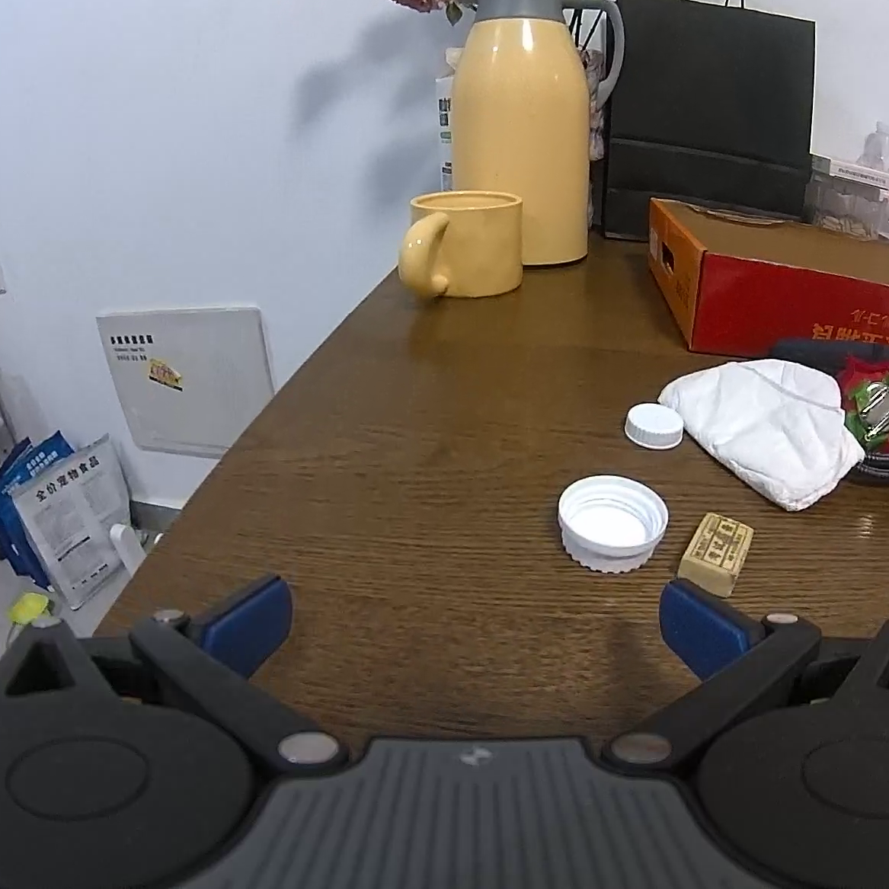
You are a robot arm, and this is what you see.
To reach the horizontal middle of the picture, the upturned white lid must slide left.
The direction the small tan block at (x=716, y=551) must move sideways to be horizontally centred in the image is left.
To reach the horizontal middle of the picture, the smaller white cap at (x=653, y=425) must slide left.
